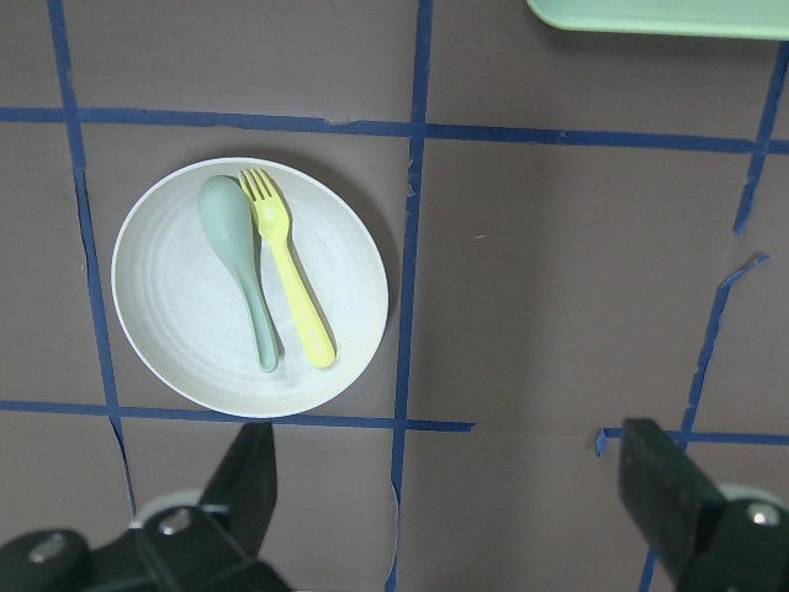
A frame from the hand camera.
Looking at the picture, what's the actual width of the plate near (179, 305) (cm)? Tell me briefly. The plate near (179, 305) is roughly 20.0 centimeters across.
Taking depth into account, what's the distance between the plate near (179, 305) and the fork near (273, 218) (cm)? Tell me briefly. The Euclidean distance from the plate near (179, 305) to the fork near (273, 218) measures 10.7 centimeters.
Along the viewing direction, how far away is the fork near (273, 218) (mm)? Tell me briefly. Seen from the camera, the fork near (273, 218) lies at a depth of 411 millimeters.
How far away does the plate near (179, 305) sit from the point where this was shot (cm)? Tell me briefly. From where the picture was taken, the plate near (179, 305) is about 44.5 centimeters away.
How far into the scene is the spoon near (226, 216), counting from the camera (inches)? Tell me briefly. The spoon near (226, 216) sits 15.7 inches from the camera.
